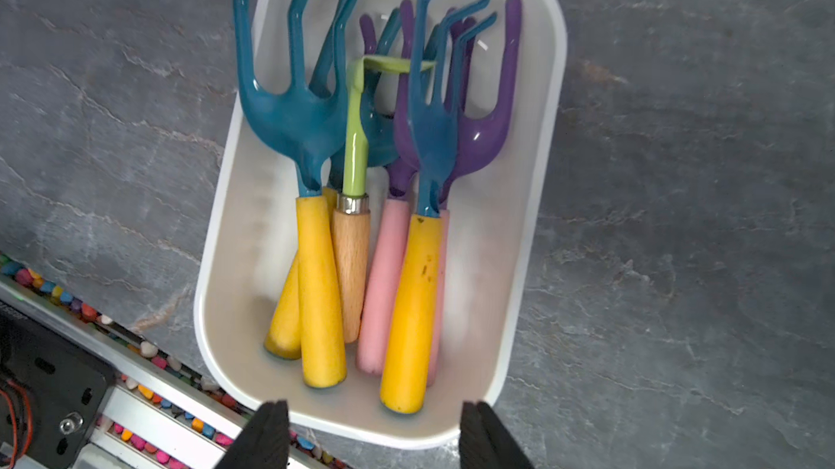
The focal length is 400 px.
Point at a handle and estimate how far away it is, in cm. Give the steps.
Position in the image: (412, 319)
Opposite edges: (399, 412), (429, 217)
Span in pixels = sqrt((429 - 399)^2 + (412 - 217)^2) = 197 px
True span: about 10.1 cm
Distance = focal length * true span / span in pixels = 400 * 10.1 / 197 = 20.5 cm
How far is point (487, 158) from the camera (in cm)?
23.5
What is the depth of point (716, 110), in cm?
26.6
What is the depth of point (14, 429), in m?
0.256
